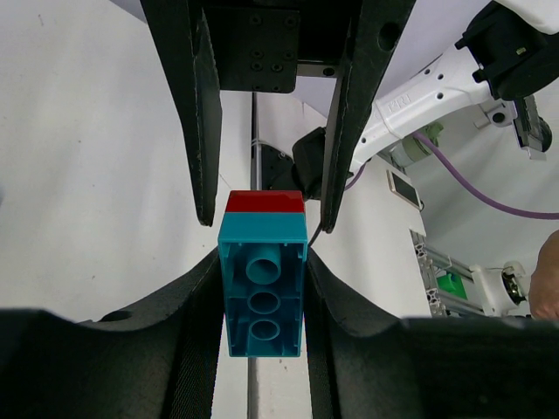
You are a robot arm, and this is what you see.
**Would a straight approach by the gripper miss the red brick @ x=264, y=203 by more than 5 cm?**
nope

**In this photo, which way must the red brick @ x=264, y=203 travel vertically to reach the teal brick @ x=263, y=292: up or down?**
down

